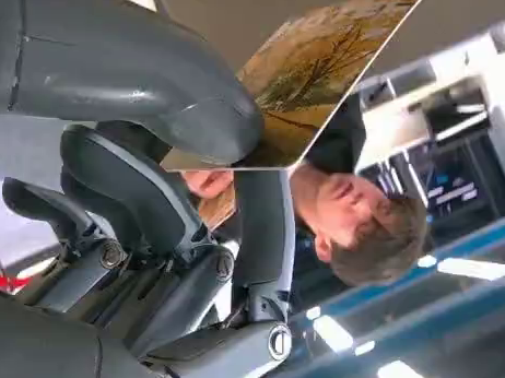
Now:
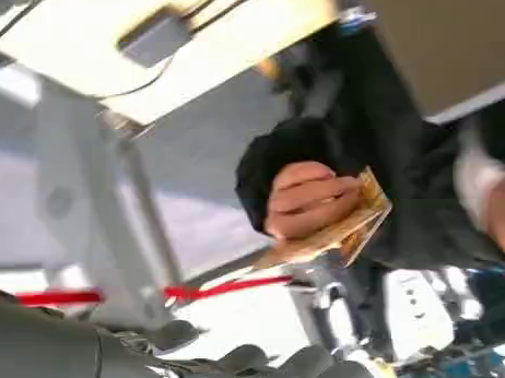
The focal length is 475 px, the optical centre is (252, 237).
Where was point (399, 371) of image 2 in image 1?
hidden
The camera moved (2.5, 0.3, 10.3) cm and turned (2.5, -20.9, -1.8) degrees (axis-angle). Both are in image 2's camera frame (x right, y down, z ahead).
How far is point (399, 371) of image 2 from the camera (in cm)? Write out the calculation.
Same point in image 1: hidden, so can't triangulate
Depth by eye ~ 194.5 cm
